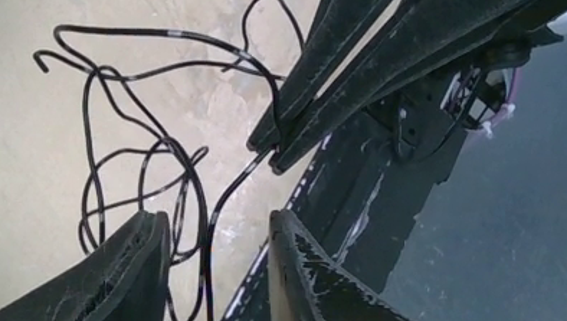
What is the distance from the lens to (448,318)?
568 millimetres

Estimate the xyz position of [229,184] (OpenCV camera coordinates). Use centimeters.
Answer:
(-4.4, 1.9, 49.6)

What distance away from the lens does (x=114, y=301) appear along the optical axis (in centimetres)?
8.8

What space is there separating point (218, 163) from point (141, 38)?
116 mm

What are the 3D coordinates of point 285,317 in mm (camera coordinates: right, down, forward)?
(0, 21, 84)

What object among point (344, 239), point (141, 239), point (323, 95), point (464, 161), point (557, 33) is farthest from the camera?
point (464, 161)

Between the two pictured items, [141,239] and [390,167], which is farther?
[390,167]

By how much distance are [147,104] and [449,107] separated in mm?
289

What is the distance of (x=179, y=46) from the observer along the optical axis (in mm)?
489

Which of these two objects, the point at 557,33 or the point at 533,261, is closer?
the point at 557,33

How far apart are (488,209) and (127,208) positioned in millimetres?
344

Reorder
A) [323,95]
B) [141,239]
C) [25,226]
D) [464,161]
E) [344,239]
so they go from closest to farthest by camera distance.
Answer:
[141,239]
[323,95]
[25,226]
[344,239]
[464,161]

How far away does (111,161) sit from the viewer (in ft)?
1.494

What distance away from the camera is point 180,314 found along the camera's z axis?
468 mm

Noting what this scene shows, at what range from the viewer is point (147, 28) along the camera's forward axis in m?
0.479

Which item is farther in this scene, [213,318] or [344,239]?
[344,239]

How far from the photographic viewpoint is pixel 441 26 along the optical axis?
0.130m

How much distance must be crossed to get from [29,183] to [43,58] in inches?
3.62

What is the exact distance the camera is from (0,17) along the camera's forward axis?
1.408ft

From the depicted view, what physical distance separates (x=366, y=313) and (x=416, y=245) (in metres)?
0.489

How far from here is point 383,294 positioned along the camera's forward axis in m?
0.541

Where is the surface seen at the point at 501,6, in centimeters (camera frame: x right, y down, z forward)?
(4.4, -3.1, 12.5)
